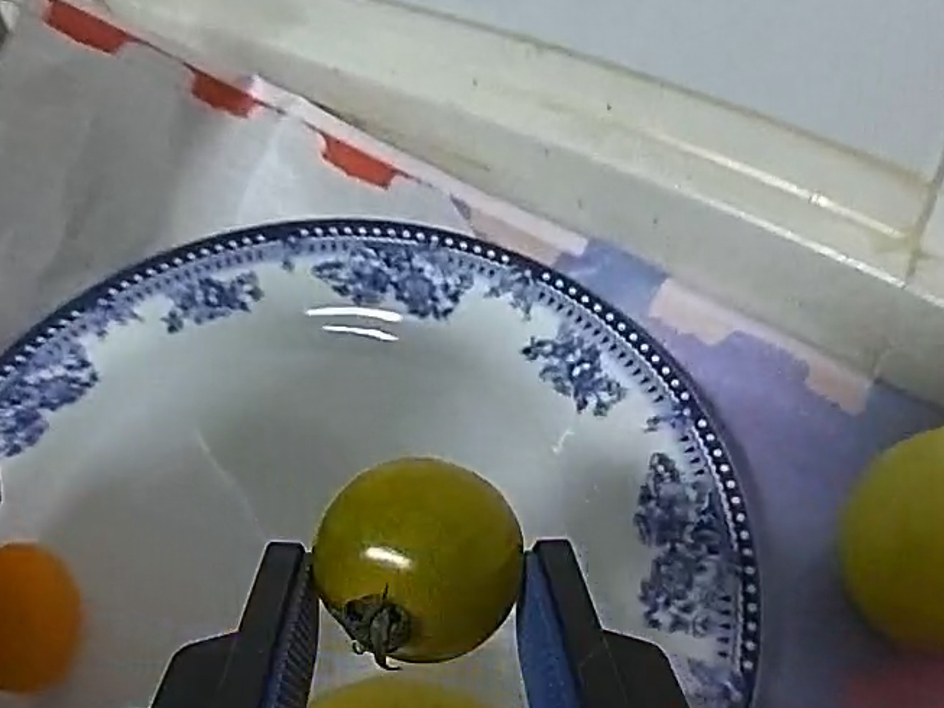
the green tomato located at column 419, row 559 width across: 3 centimetres
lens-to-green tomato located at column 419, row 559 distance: 11 centimetres
